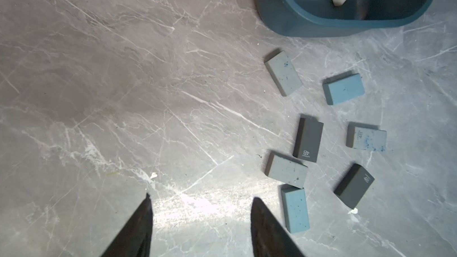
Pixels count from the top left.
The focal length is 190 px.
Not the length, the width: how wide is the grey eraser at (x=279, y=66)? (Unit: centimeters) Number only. 2.7
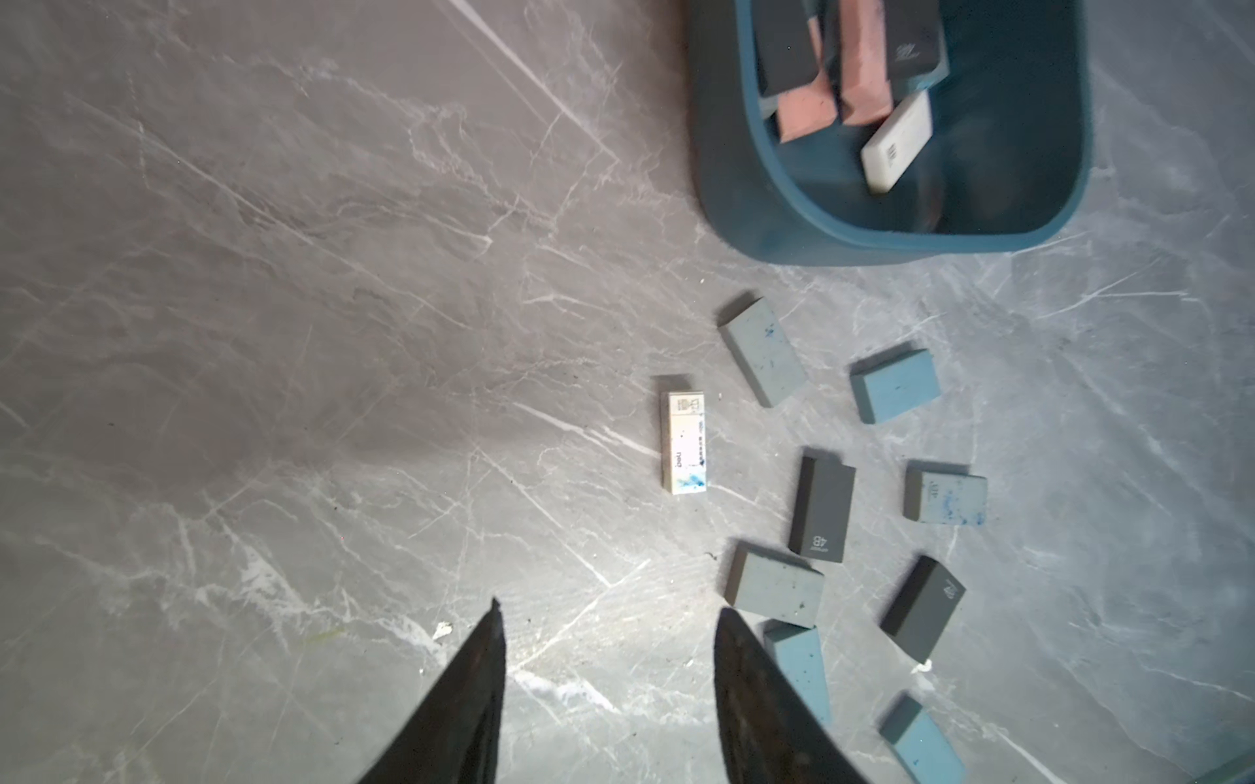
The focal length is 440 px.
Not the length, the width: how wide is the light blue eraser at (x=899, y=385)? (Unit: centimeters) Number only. 2.6
